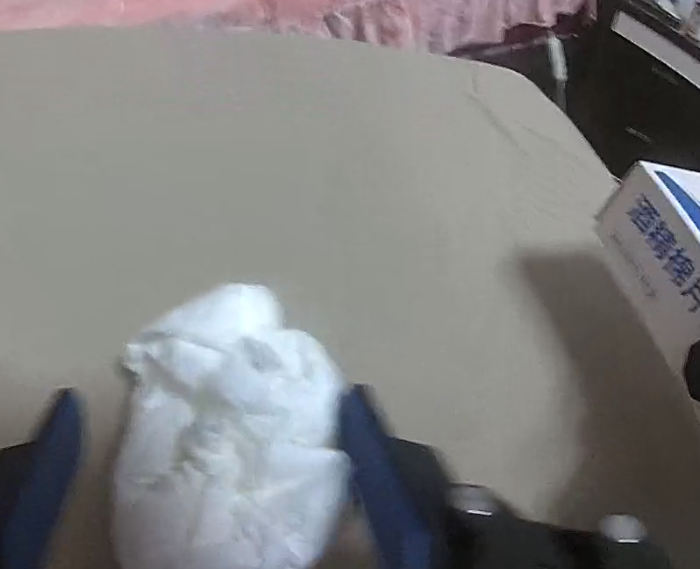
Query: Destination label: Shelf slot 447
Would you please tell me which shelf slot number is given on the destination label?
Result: Slot 447.
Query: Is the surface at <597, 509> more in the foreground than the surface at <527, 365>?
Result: Yep
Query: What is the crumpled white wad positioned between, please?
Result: The two blue gripper fingers.
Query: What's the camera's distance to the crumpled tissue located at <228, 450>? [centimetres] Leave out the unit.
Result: 10.2
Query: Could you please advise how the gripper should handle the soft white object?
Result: Close gently around its sides.
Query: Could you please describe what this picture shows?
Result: A crumpled white tissue-like wad sits between the dark blue fingers of a gripper over a plain tan surface, with a white box bearing blue Chinese characters at the right and pink fabric in the background.
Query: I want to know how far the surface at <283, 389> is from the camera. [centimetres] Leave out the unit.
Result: 10.9
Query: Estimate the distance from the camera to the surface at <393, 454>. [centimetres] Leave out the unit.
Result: 9.5
